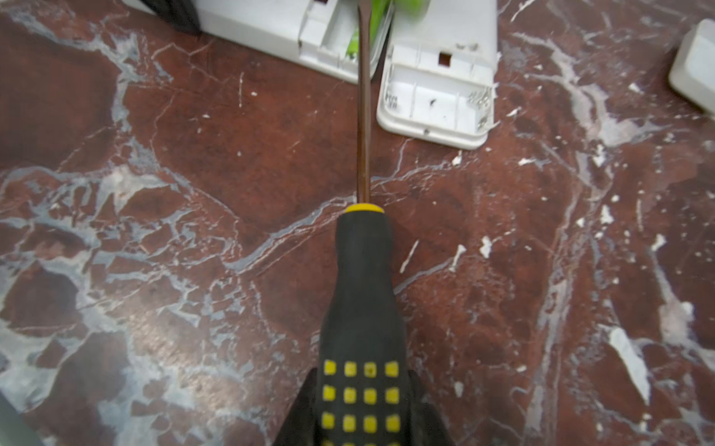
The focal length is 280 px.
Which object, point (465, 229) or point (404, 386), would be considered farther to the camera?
point (465, 229)

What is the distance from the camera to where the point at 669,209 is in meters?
0.144

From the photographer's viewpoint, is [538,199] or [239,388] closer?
[239,388]

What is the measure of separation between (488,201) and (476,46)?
0.231 ft

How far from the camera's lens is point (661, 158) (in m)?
0.153

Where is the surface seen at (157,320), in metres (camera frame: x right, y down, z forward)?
(-0.072, 0.033, 0.102)

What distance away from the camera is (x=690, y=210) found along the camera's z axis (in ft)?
0.479

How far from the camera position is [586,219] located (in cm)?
13.7

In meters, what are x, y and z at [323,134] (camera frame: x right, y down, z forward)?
(-0.016, -0.039, 0.132)

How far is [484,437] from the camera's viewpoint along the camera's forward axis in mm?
104

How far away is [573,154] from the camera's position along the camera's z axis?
0.481 feet

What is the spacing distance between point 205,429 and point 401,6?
182mm

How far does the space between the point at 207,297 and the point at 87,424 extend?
4.9 centimetres

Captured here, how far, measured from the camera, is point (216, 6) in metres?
0.126

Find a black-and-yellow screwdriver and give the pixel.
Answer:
[361,273]

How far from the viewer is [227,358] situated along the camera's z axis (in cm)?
10.1

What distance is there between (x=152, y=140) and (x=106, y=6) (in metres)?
0.076

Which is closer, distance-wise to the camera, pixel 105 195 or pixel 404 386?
pixel 404 386
